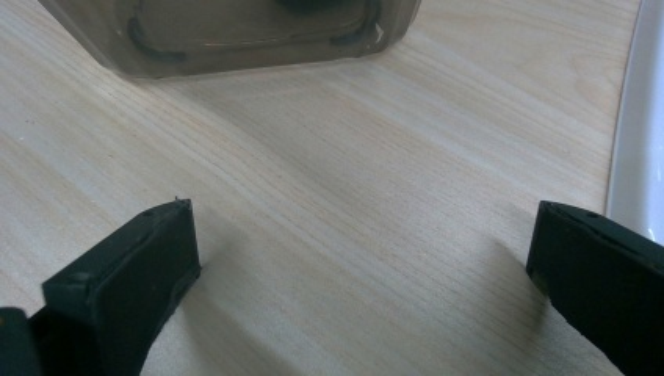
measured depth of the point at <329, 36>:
137 mm.
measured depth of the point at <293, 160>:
114 mm.
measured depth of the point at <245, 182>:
111 mm.
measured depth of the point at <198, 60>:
132 mm.
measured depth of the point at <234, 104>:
125 mm.
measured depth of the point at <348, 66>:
133 mm.
